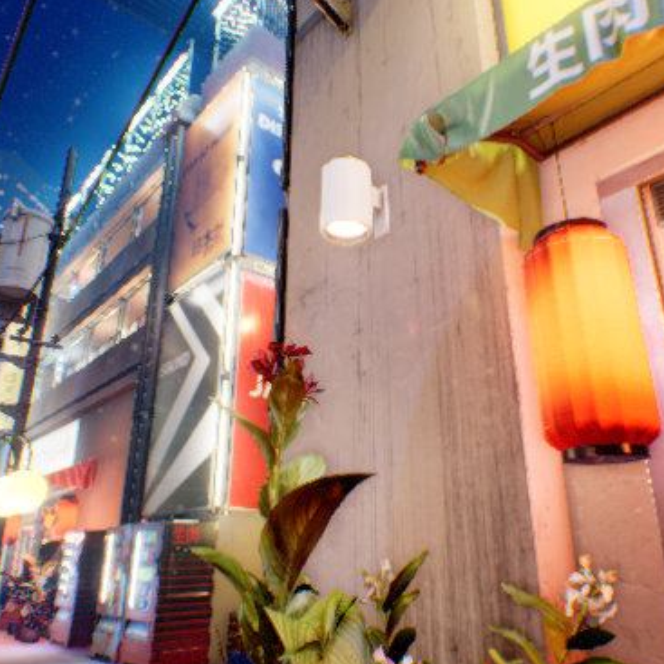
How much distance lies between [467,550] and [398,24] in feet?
10.9

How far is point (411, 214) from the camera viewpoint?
3.32 meters

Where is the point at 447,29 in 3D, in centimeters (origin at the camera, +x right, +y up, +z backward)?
(70, 181, -344)

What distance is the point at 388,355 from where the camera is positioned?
320 cm

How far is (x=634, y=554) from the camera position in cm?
223

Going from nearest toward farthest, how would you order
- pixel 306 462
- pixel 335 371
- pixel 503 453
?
pixel 503 453, pixel 306 462, pixel 335 371

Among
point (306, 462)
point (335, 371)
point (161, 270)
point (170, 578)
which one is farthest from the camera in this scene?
point (161, 270)

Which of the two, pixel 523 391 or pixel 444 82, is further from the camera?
pixel 444 82

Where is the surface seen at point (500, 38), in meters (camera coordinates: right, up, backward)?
(0.97, 1.67, -3.25)

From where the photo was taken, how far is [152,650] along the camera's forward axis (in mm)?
8305

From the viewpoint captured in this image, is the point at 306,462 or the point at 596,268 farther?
the point at 306,462

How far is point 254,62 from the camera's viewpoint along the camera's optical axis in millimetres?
12855

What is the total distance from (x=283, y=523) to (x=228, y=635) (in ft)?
22.9

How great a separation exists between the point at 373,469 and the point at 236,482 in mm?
7099

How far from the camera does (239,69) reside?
1328 centimetres

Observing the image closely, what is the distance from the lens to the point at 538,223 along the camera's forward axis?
284 cm

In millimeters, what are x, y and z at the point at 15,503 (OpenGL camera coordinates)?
(-2085, -1141, -3962)

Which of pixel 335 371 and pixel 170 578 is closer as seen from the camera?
pixel 335 371

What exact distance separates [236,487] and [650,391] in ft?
27.5

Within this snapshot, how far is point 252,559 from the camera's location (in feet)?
31.5

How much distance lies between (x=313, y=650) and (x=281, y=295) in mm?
3127

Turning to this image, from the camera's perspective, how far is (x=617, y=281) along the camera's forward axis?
2249 mm

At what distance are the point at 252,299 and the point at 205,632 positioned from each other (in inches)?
220
